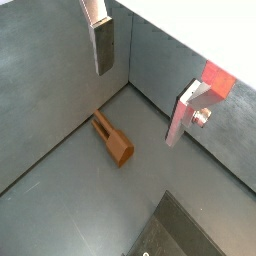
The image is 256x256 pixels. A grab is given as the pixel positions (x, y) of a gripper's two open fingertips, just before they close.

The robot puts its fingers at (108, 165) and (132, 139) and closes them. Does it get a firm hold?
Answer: Yes

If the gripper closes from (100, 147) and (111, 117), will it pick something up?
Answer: Yes

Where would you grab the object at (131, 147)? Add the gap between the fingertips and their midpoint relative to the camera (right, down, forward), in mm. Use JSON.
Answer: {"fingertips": [[101, 166], [125, 125]], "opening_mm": 87, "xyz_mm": [-22, 24, 321]}

